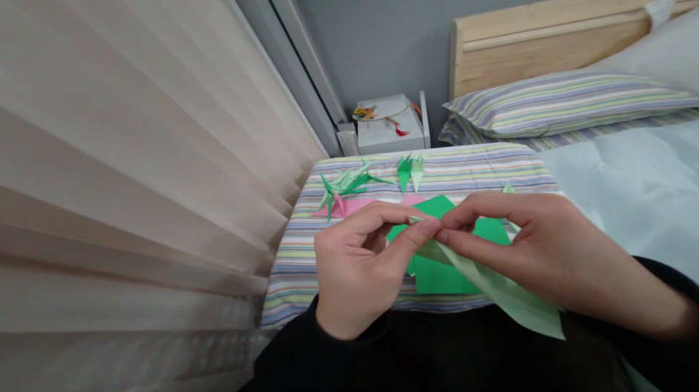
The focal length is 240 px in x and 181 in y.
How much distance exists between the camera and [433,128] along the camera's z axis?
1.41m

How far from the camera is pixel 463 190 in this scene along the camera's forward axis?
1.392 ft

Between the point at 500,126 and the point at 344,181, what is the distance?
0.57 m

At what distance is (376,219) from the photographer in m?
0.16

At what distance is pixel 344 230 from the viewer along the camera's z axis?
0.522 ft

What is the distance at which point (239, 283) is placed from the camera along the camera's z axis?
1.186 feet

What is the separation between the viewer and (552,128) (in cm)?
67.8

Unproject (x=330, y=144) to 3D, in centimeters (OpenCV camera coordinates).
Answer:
(-6.8, -27.1, 95.2)

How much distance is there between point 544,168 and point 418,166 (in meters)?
0.24

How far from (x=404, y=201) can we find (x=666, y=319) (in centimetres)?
35.5

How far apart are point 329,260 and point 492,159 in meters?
0.47

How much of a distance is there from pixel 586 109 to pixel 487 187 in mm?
646

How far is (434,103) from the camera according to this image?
3.921ft

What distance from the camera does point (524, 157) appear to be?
43.7cm

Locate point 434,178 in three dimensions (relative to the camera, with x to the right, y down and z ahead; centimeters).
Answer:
(17.9, -4.8, 47.1)

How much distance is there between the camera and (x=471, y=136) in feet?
3.01

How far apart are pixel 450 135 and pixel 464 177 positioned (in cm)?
88.2

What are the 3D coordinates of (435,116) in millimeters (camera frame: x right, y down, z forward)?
(501, -616, 1304)
